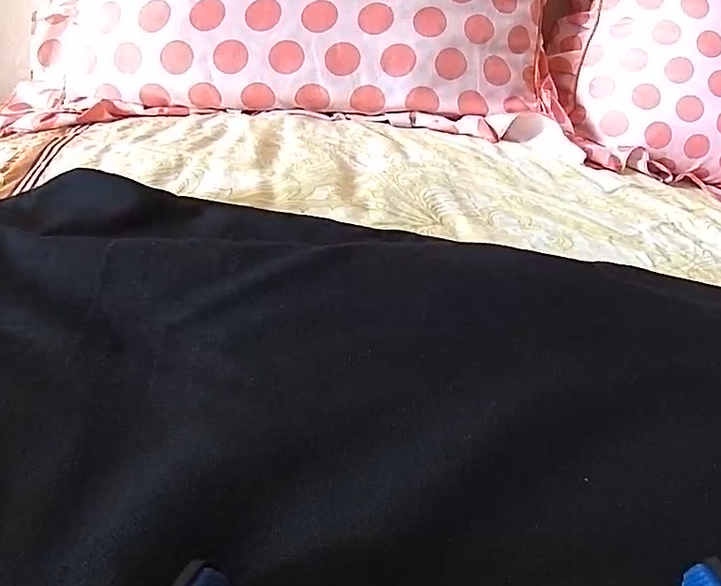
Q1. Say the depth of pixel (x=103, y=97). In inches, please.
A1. 18

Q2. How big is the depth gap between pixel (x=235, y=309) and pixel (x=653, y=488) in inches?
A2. 2

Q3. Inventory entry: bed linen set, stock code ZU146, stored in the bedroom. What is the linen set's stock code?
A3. The stock code is ZU146.

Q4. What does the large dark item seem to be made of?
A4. Woven fabric

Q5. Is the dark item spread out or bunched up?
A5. It is spread out mostly flat, with a few soft wrinkles.

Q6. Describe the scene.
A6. A large piece of black fabric is spread over a pale yellow patterned bedspread. Behind it are white pillows with pink polka dots and ruffled edges. Small blue and dark tips, probably the gripper's, show at the bottom edge.

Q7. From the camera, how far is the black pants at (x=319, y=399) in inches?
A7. 6

